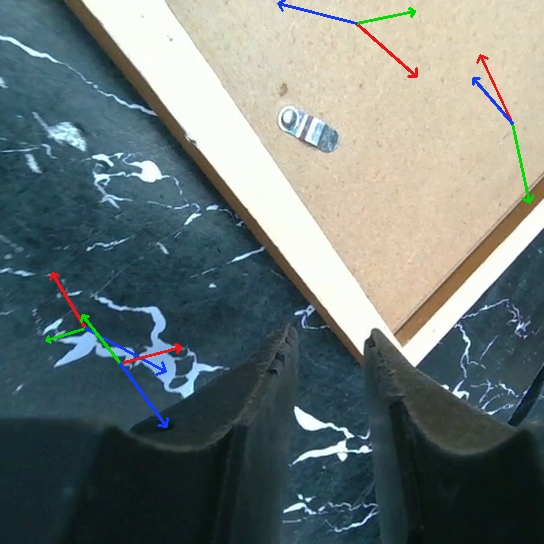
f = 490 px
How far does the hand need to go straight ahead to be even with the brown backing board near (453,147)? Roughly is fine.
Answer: 8 cm
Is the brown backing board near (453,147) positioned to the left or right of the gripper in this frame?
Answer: right
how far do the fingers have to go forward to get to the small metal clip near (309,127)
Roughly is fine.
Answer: 5 cm
